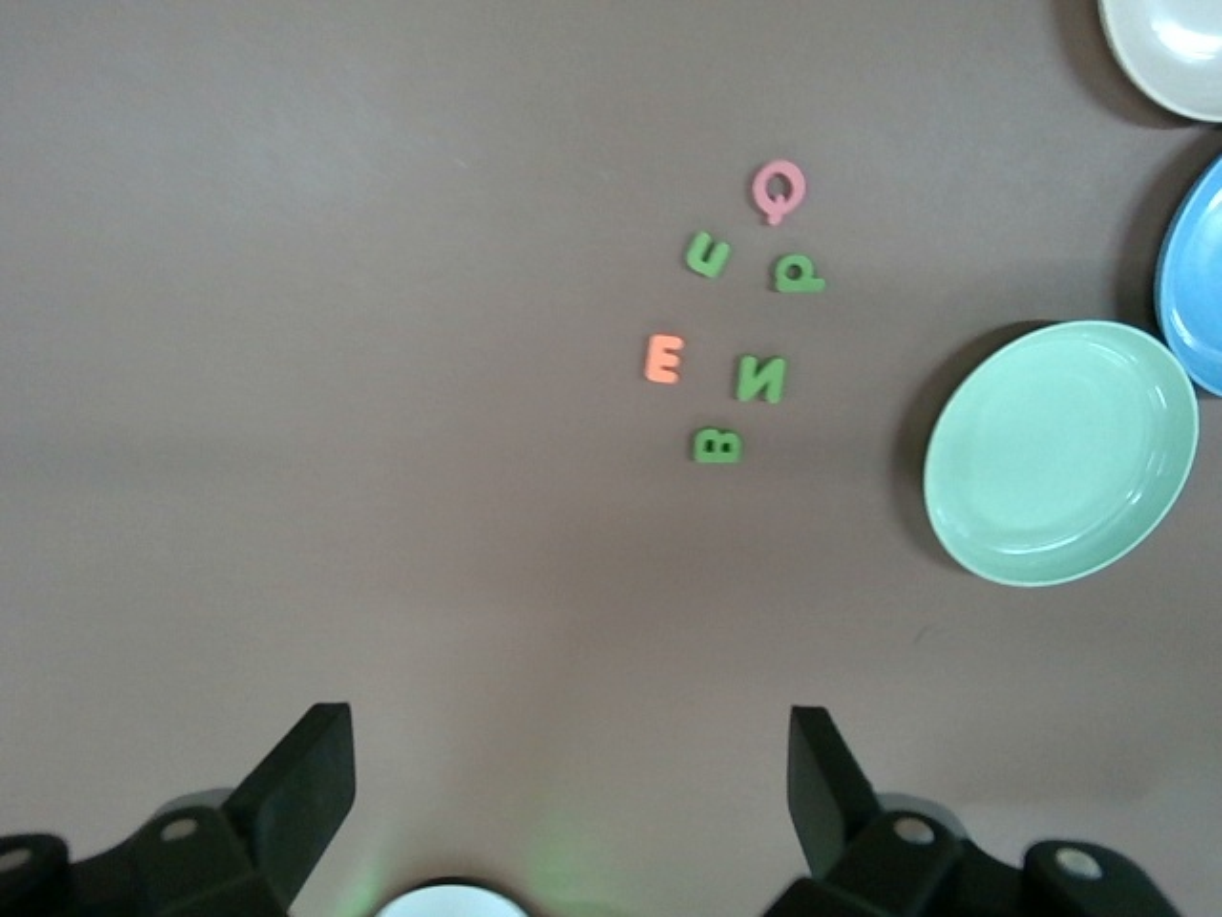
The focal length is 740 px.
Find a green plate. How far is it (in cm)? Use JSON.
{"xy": [1062, 447], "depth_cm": 54.3}
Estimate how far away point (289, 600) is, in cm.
55.4
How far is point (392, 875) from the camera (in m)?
0.64
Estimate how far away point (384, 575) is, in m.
0.55
